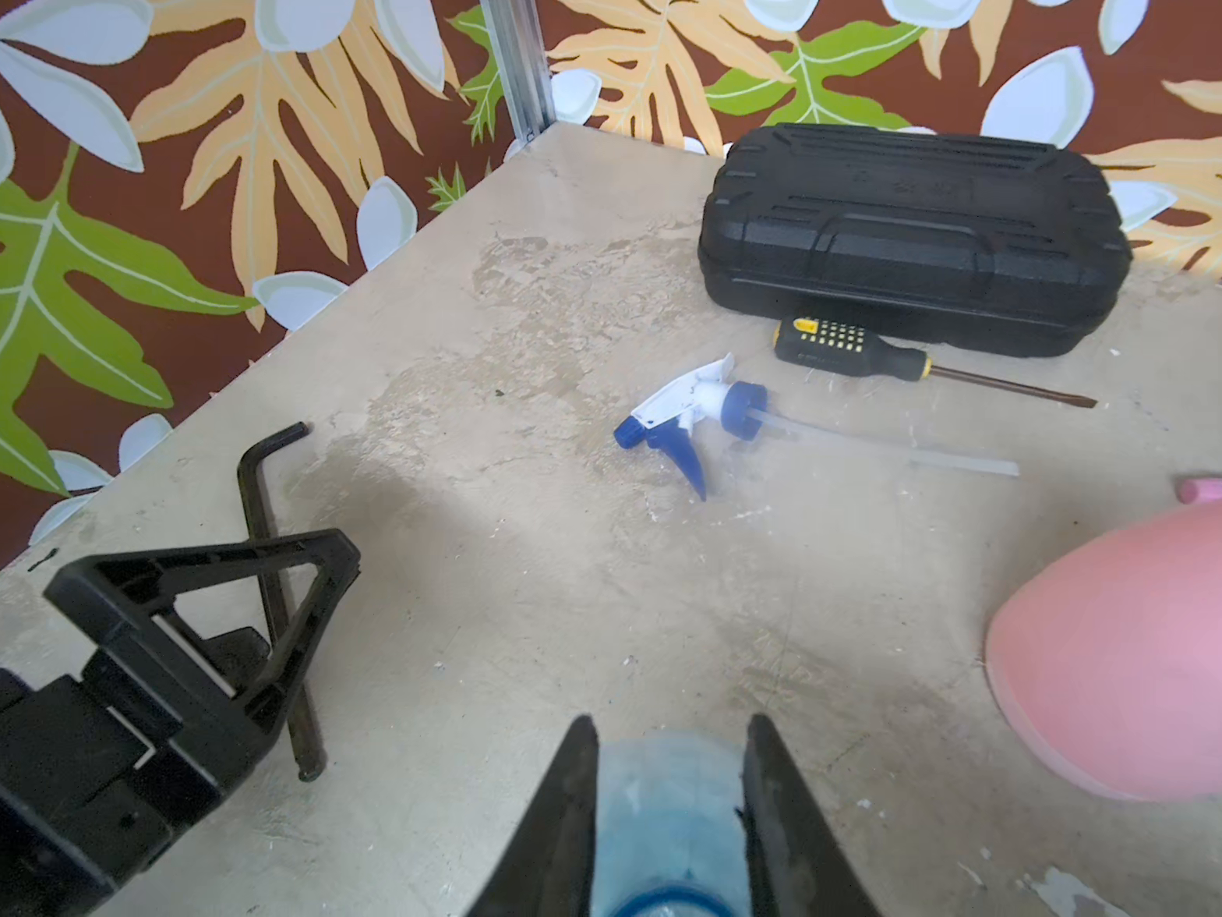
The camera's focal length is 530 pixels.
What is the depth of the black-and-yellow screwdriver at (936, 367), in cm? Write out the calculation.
True size ≈ 19.4 cm
Opposite edges: (775, 335), (1094, 399)
Size in the image = sqrt((1094 - 775)^2 + (399 - 335)^2) = 325 px
Distance = focal length * true size / size in the image = 530 * 19.4 / 325 = 31.6 cm
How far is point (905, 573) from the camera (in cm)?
26.7
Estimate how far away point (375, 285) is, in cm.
42.1
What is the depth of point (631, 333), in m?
0.373
